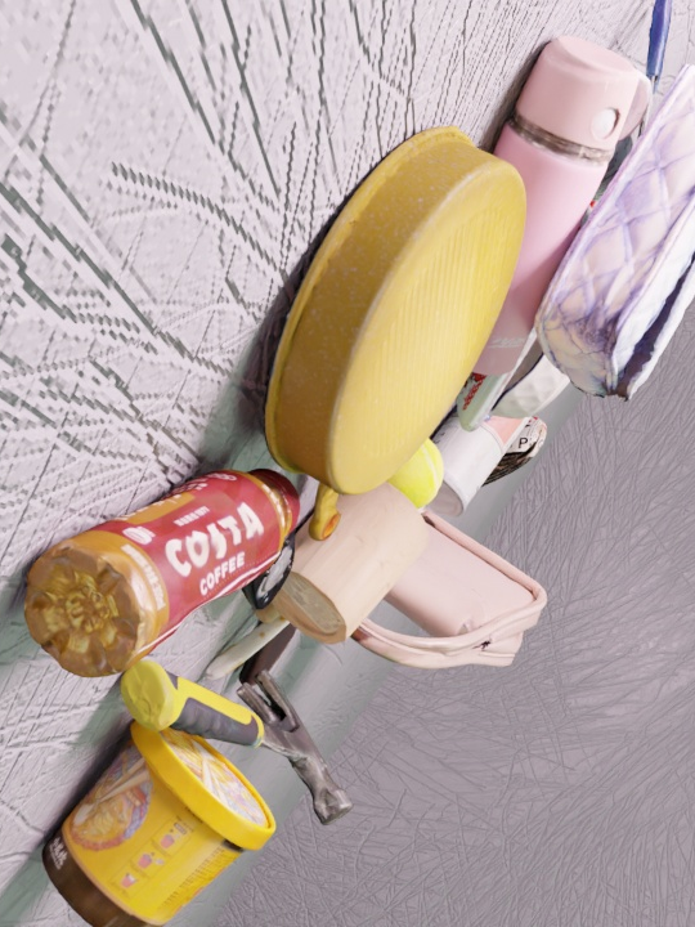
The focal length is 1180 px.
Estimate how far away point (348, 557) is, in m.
0.855
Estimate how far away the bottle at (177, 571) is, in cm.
54.1
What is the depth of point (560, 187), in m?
0.683
